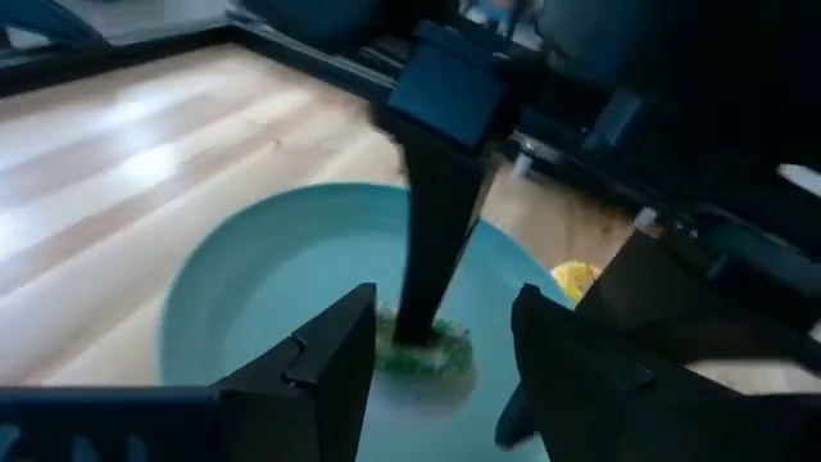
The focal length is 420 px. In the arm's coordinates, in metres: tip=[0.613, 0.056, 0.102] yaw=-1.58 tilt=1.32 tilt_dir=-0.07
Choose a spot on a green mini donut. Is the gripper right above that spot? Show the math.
Green mini donut: at (431, 358)
Going straight down, the gripper lands at: (387, 454)
Error right in the image ~ 0.002 m
Error up in the image ~ 0.003 m
Image right, in the arm's axes = (cos(yaw), sin(yaw)) = (cos(-1.58), sin(-1.58)) = (-0.009, -1.000)
Image up, in the arm's axes = (-sin(yaw), cos(yaw)) = (1.000, -0.009)
Move = error right * image right + error up * image up = 0.002 * (-0.009, -1.000) + 0.003 * (1.000, -0.009) = (0.003, -0.002) m
New position = tip + move = (0.613, 0.056) + (0.003, -0.002) = (0.616, 0.054) m
Distance to move = sqrt(0.003**2 + (-0.002)**2) = 0.004 m
Lined up (within 0.02 m)? 0.004 < 0.02, so yes
